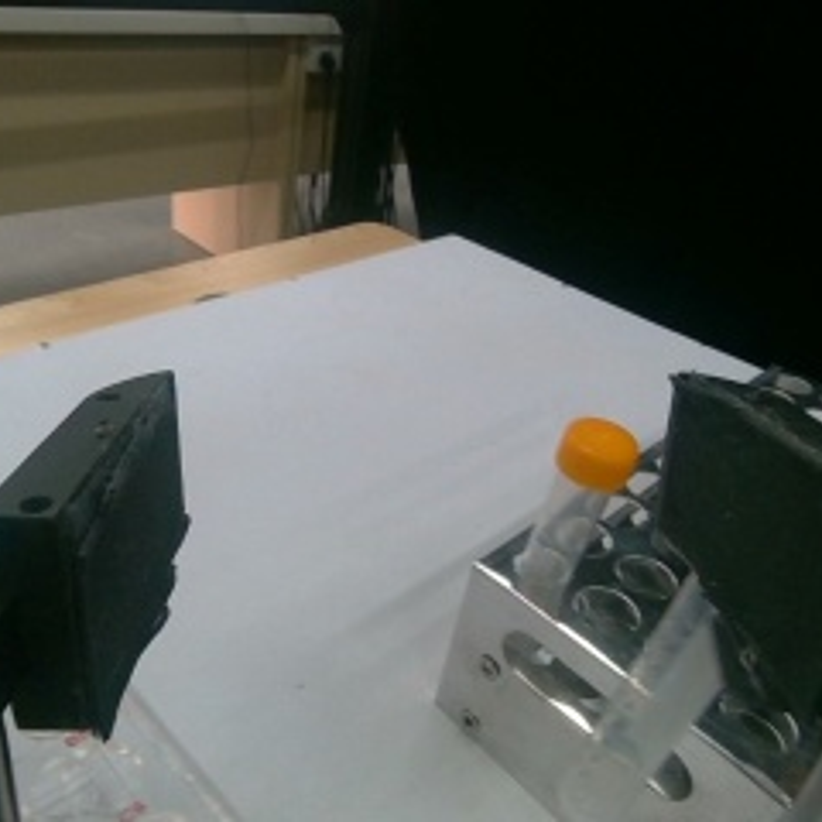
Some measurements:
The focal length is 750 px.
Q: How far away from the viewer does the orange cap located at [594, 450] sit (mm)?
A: 201 mm.
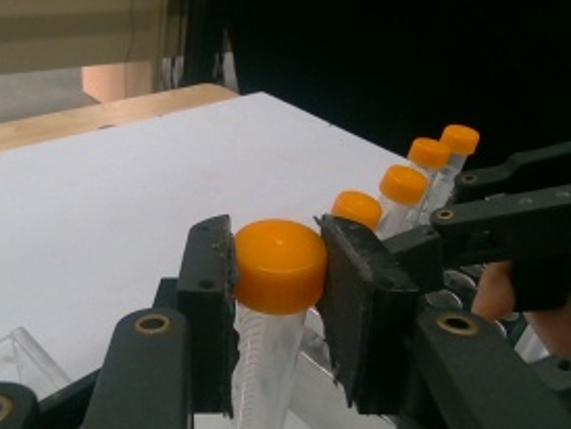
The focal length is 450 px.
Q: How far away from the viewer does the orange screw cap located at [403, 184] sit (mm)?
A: 219 mm.
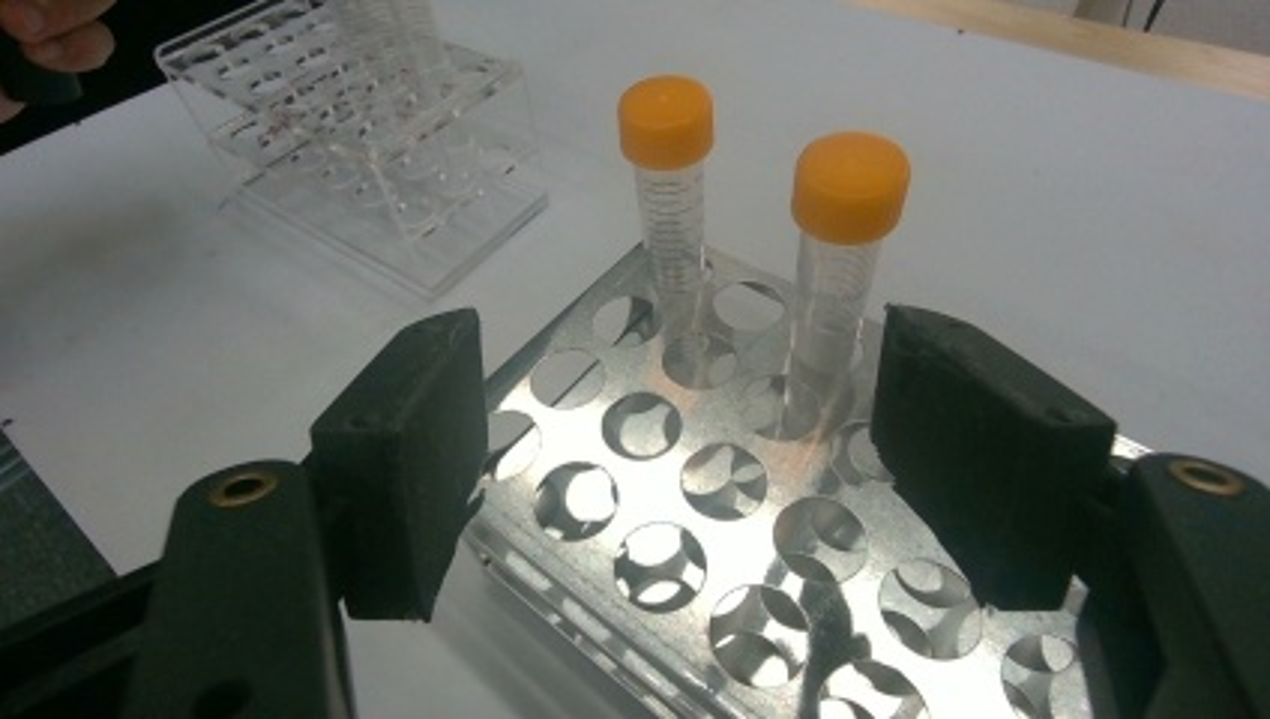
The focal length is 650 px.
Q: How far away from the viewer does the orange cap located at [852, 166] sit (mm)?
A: 119 mm.
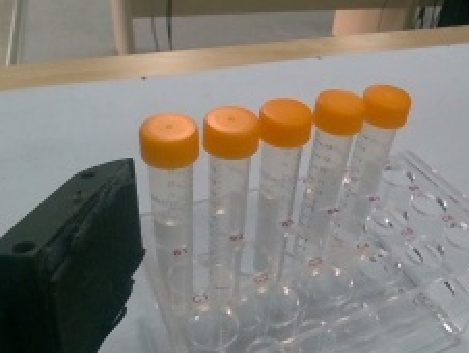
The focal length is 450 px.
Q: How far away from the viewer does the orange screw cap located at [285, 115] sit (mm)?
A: 173 mm.
